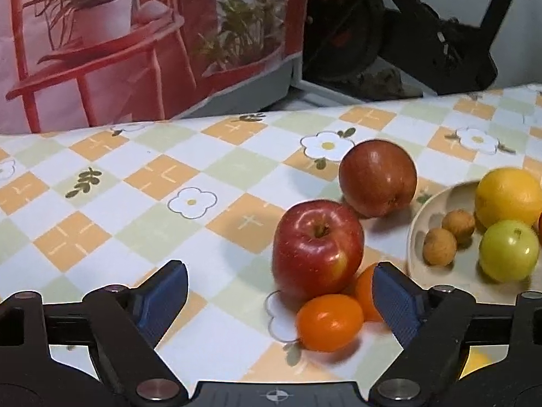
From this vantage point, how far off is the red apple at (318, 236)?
~25.4cm.

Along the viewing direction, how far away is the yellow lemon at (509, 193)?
~28.6cm.

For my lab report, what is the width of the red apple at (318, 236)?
~5.7cm.

